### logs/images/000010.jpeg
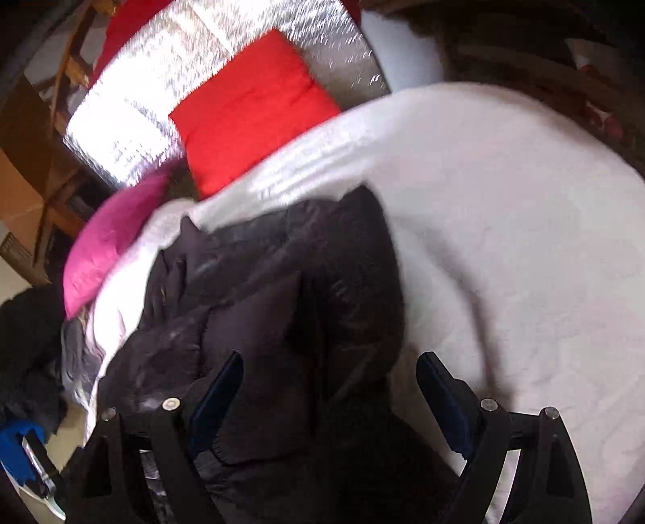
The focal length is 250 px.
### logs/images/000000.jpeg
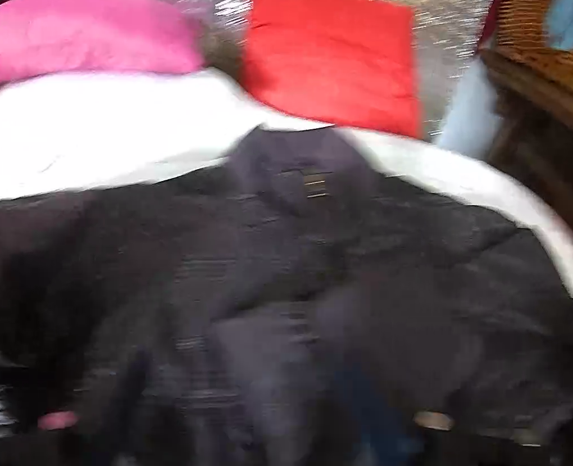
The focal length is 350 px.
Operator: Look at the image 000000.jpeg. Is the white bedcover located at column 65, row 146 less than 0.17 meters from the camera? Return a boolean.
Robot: false
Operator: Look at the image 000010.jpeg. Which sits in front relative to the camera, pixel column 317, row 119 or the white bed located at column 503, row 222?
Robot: the white bed located at column 503, row 222
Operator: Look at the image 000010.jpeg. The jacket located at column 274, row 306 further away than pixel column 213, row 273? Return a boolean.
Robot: false
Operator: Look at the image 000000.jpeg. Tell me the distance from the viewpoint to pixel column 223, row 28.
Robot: approximately 0.724 meters
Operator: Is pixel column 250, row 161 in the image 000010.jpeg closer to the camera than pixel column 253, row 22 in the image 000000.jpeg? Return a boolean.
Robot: true
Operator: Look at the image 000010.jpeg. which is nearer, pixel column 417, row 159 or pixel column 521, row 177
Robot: pixel column 521, row 177
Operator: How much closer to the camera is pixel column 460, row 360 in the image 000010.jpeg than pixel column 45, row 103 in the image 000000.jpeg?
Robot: 0.222 meters
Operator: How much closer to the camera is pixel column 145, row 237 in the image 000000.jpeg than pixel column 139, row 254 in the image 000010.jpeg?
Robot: 0.164 meters
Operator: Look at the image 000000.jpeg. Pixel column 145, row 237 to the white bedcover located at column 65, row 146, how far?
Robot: approximately 0.215 meters
